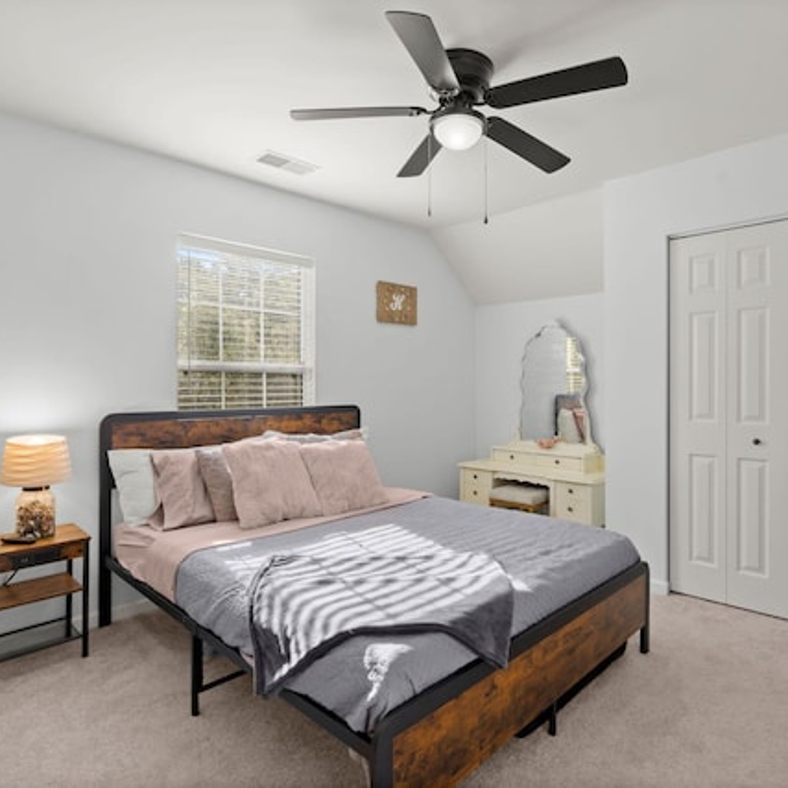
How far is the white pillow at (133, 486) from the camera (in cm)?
298.2
